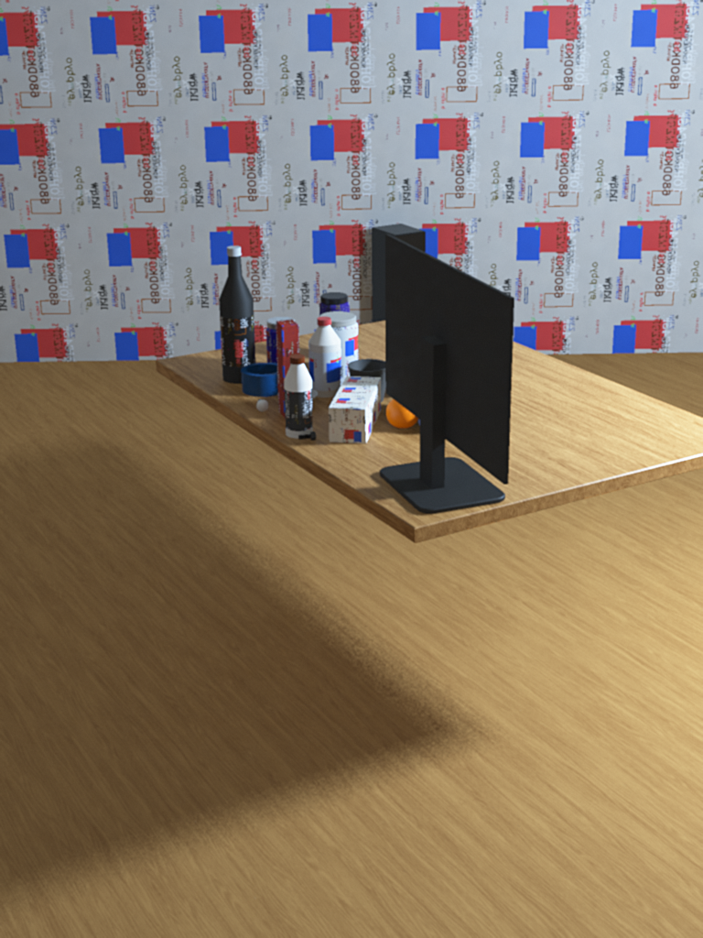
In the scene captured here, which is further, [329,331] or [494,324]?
[329,331]

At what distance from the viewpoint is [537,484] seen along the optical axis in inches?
99.41

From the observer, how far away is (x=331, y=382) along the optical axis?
298.5 cm

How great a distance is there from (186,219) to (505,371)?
10.718ft

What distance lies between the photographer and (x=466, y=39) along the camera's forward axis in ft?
16.430

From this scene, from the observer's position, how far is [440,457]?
246.4 cm

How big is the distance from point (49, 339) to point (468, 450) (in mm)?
3371

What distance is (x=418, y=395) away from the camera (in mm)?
2543

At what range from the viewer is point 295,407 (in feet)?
8.981

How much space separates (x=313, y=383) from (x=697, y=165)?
276.2 centimetres

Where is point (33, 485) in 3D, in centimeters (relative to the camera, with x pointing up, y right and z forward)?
(-4.9, -98.2, 425.3)

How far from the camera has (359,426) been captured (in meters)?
2.716

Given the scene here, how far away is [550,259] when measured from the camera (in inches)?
209.18

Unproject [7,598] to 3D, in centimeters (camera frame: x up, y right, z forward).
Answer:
(-33.3, -88.3, 354.1)

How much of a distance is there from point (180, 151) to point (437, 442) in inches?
119.26

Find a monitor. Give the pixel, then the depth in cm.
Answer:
(448,377), 240.8 cm

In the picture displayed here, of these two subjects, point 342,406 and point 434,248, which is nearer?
point 342,406
